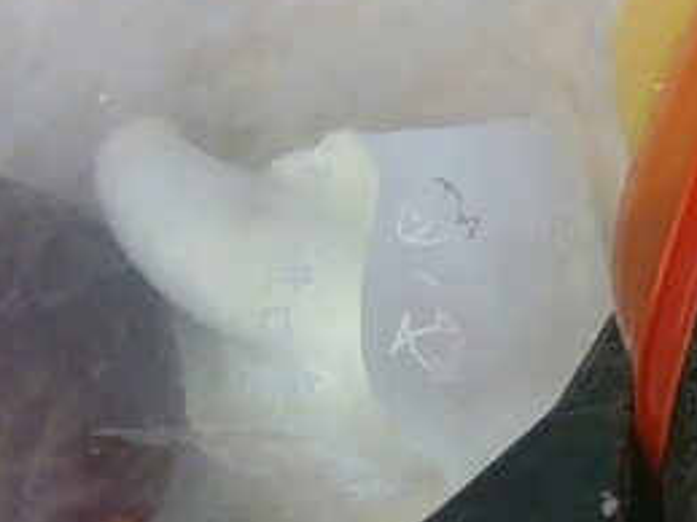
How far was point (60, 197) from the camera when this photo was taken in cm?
30.8

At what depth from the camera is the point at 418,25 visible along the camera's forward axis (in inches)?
12.87

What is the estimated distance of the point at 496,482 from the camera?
9.3cm

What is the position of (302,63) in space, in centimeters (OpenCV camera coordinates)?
(-1.1, -5.3, 32.1)

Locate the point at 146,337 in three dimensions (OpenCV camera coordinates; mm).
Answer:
(-44, 17, 293)

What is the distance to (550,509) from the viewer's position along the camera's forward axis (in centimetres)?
8.5

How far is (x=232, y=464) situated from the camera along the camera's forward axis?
0.966 feet

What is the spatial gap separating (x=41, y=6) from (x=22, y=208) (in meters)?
0.05

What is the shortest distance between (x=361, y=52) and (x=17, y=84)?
84 millimetres

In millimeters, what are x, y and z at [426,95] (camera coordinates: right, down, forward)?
(22, -46, 326)

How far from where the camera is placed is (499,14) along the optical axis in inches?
13.01

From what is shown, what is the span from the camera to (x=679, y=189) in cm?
10.8

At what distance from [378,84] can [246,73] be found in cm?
3.4

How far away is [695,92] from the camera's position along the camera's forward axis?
110 mm

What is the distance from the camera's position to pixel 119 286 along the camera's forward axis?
29.6cm
